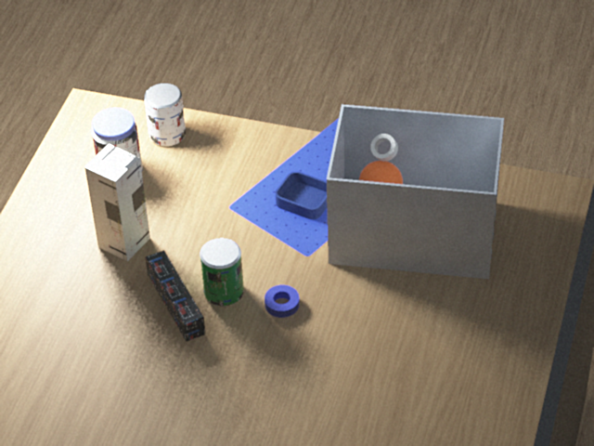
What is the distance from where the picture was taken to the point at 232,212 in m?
3.12

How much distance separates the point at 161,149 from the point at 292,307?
1.703 feet

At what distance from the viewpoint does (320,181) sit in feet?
10.29

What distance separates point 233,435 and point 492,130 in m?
0.74

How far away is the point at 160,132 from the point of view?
3.23 metres

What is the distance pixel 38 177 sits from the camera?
3205 mm

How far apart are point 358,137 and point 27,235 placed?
661mm

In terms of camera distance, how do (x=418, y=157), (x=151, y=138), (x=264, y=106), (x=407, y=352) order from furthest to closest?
(x=264, y=106), (x=151, y=138), (x=418, y=157), (x=407, y=352)

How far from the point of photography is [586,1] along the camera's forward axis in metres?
4.64

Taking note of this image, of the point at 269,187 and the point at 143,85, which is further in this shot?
the point at 143,85

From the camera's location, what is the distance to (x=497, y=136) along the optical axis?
2988 mm

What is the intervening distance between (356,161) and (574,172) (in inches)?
47.90

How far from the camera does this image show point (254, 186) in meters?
3.17

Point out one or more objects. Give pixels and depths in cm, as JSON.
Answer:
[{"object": "can", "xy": [165, 114], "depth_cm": 319.0}, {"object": "tray", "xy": [302, 195], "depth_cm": 314.3}]

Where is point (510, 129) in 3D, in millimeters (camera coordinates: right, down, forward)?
(566, -247, 4269)

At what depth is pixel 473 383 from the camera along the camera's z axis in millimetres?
2813

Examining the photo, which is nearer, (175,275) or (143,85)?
(175,275)

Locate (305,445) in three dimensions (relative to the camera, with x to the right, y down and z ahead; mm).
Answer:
(15, 376, 2730)
